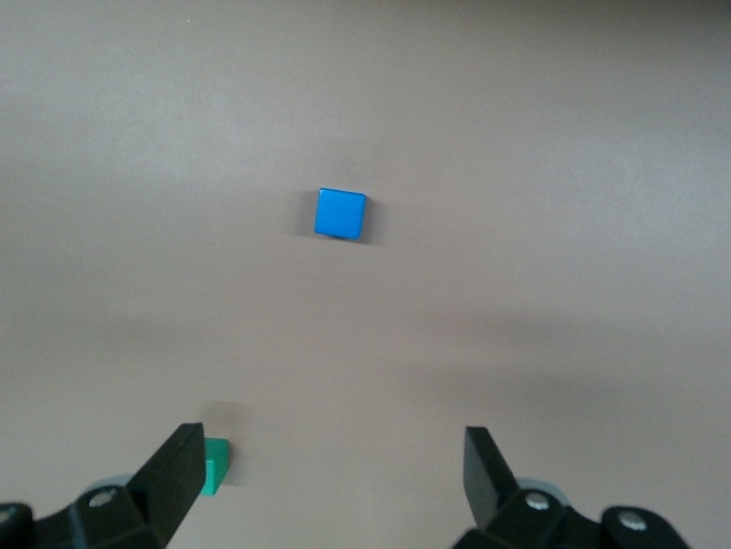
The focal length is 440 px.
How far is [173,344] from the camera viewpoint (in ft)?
1.83

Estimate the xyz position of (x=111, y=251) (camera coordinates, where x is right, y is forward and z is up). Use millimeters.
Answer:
(-316, 540, 31)

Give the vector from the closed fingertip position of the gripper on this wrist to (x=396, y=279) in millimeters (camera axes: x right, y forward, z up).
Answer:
(46, 379, 56)

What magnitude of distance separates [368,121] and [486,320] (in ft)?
0.91

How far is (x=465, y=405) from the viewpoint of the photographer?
568mm

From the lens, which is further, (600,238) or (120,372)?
(120,372)

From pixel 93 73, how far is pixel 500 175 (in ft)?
1.60

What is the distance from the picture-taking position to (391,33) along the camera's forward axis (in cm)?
49.5

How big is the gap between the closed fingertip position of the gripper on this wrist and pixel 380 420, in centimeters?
42.9

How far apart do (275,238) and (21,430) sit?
0.43 m

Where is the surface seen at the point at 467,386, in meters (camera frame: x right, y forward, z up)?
(0.127, 0.564, -0.140)

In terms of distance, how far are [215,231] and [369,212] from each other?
18.8 centimetres

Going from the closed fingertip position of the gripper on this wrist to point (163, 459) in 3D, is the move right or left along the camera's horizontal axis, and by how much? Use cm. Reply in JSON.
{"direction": "left", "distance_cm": 4.8}

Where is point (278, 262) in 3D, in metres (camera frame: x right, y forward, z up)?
(-0.110, 0.540, 0.017)

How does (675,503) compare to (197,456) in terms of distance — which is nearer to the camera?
(197,456)

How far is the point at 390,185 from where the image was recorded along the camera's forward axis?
0.52m

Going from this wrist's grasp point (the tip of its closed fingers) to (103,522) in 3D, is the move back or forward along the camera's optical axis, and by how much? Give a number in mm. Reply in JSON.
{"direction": "back", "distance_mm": 66}

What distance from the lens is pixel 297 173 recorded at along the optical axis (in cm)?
52.2

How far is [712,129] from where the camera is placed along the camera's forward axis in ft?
1.67

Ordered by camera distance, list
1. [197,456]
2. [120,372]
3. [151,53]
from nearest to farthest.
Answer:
[197,456] → [151,53] → [120,372]

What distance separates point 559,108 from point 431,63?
0.513 ft

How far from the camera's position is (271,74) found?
504 mm

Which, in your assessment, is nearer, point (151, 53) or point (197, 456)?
point (197, 456)

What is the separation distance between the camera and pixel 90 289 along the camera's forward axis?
0.55m

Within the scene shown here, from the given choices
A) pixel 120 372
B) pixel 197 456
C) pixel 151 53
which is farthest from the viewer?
pixel 120 372

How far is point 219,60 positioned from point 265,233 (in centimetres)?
20.4

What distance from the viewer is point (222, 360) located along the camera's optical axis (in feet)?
1.84
